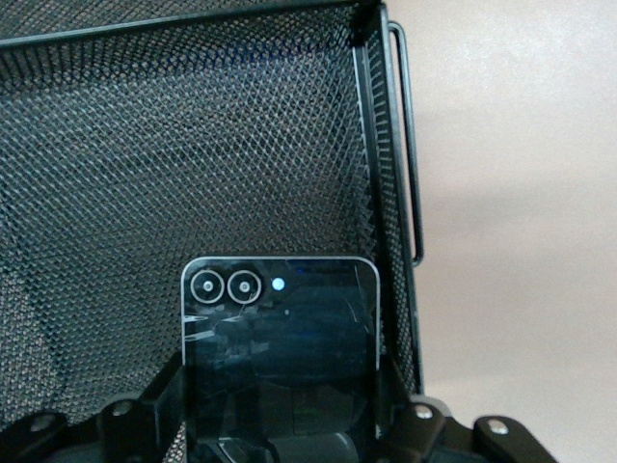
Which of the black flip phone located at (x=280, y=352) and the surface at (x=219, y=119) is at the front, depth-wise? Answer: the black flip phone located at (x=280, y=352)
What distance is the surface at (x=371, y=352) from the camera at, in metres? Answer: about 0.145 m
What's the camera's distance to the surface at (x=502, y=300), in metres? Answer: about 0.296 m
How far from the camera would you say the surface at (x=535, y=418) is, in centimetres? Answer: about 32.3 cm
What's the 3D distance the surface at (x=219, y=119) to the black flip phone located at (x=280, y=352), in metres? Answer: about 0.168 m
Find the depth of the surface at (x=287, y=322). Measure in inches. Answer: about 5.7 in
